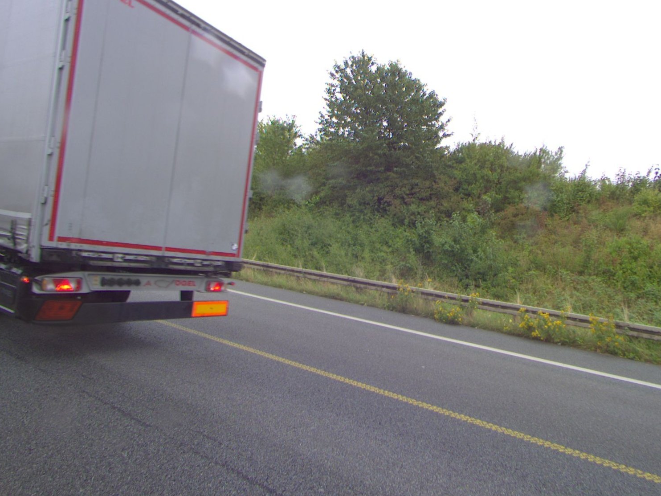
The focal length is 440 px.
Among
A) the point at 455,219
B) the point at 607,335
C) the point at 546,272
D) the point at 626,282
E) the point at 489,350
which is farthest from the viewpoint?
the point at 455,219

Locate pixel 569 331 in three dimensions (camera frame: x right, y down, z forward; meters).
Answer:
(5.93, 1.99, 10.37)

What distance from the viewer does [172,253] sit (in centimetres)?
521

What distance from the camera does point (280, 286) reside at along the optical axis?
16053 mm

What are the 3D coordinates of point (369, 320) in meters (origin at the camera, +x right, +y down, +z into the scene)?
(0.95, 1.67, 10.49)

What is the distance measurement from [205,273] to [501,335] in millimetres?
7689

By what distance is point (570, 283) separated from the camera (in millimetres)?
14642

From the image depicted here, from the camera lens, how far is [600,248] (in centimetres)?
1685

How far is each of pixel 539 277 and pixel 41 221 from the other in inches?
614

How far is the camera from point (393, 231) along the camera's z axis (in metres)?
20.0

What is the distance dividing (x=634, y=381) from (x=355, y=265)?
464 inches

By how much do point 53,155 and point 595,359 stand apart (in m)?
9.71

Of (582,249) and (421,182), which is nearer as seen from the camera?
(582,249)

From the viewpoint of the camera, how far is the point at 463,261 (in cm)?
1715

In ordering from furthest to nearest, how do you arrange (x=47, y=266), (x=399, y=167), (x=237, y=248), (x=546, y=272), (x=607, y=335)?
(x=399, y=167)
(x=546, y=272)
(x=607, y=335)
(x=237, y=248)
(x=47, y=266)

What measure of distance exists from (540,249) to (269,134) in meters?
14.4

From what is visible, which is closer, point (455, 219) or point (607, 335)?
point (607, 335)

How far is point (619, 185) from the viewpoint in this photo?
19181mm

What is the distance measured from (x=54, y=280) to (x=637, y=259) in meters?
16.6

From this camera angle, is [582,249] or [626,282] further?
[582,249]

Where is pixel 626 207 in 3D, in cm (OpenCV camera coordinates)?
(1230, -162, 1725)

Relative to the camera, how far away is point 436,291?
15.6m

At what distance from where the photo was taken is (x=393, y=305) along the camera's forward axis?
1329 centimetres
